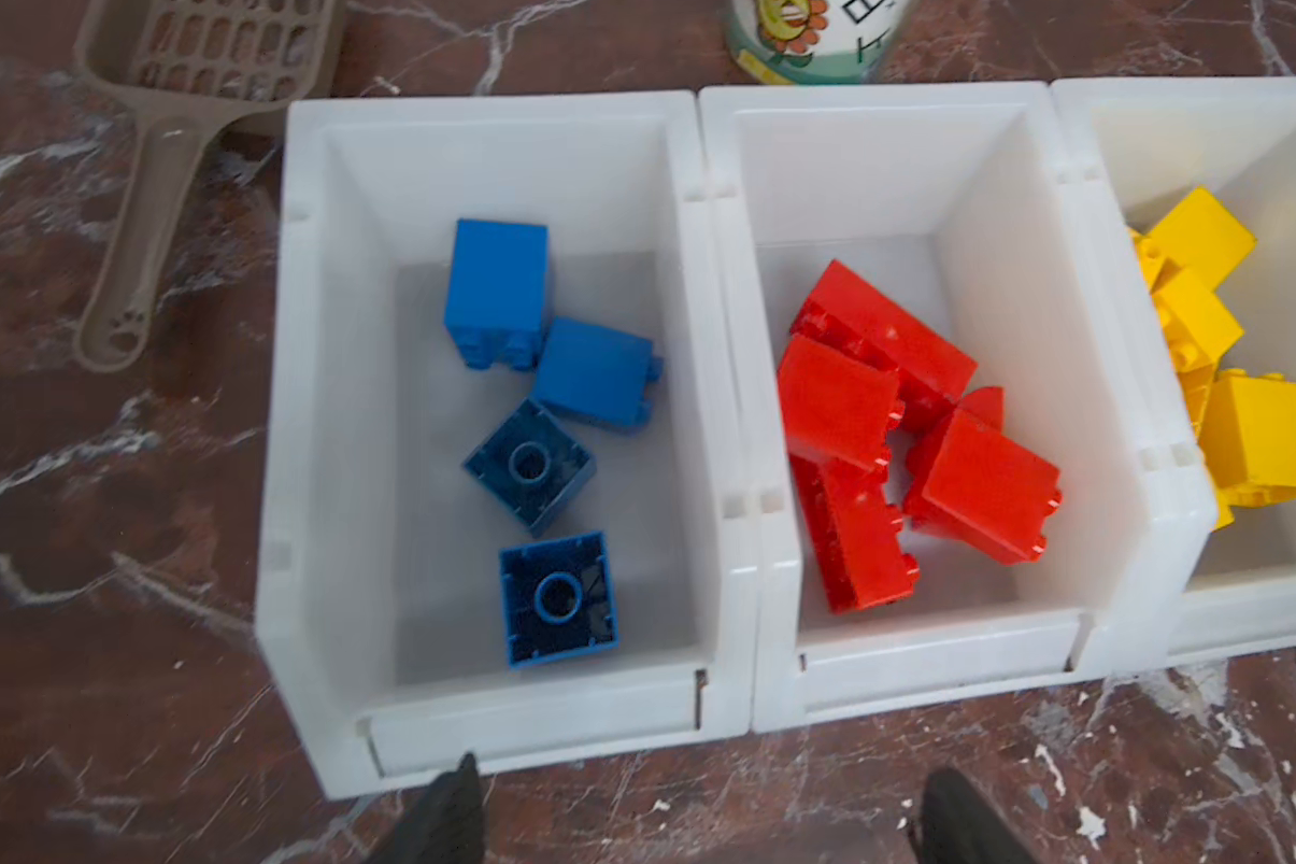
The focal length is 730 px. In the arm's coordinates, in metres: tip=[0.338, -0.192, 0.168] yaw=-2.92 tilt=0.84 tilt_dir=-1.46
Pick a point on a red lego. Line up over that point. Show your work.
Red lego: at (844, 408)
Going straight down, the gripper lands at: (642, 751)
Offset right in the image ≈ 0.062 m
Offset up in the image ≈ 0.094 m
Image right, in the arm's axes = (cos(yaw), sin(yaw)) = (cos(-2.92), sin(-2.92)) = (-0.976, -0.220)
Image up, in the arm's axes = (-sin(yaw), cos(yaw)) = (0.220, -0.976)
Move = offset right · image right + offset up · image up = 0.062 · (-0.976, -0.220) + 0.094 · (0.220, -0.976) = (-0.040, -0.105) m
Goal = tip + move = (0.338, -0.192) + (-0.040, -0.105) = (0.298, -0.297) m
Length of the move = √((-0.040)² + (-0.105)²) = 0.112 m
Already lined up (within 0.02 m)? 0.112 ≥ 0.02, so no
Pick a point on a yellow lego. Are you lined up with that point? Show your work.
Yellow lego: at (1202, 237)
Going straight down, the gripper lands at: (642, 751)
Offset right in the image ≈ 0.220 m
Offset up in the image ≈ 0.173 m
Image right, in the arm's axes = (cos(yaw), sin(yaw)) = (cos(-2.92), sin(-2.92)) = (-0.976, -0.220)
Image up, in the arm's axes = (-sin(yaw), cos(yaw)) = (0.220, -0.976)
Move = offset right · image right + offset up · image up = 0.220 · (-0.976, -0.220) + 0.173 · (0.220, -0.976) = (-0.177, -0.217) m
Goal = tip + move = (0.338, -0.192) + (-0.177, -0.217) = (0.161, -0.409) m
Length of the move = √((-0.177)² + (-0.217)²) = 0.280 m
Lined up (within 0.02 m)? 0.280 ≥ 0.02, so no
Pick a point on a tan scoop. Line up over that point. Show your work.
Tan scoop: at (213, 22)
Going straight down, the gripper lands at: (642, 751)
Offset right in the image ≈ -0.185 m
Offset up in the image ≈ 0.264 m
Image right, in the arm's axes = (cos(yaw), sin(yaw)) = (cos(-2.92), sin(-2.92)) = (-0.976, -0.220)
Image up, in the arm's axes = (-sin(yaw), cos(yaw)) = (0.220, -0.976)
Move = offset right · image right + offset up · image up = -0.185 · (-0.976, -0.220) + 0.264 · (0.220, -0.976) = (0.239, -0.217) m
Goal = tip + move = (0.338, -0.192) + (0.239, -0.217) = (0.577, -0.409) m
Length of the move = √(0.239² + (-0.217)²) = 0.323 m
Already lined up (within 0.02 m)? 0.323 ≥ 0.02, so no
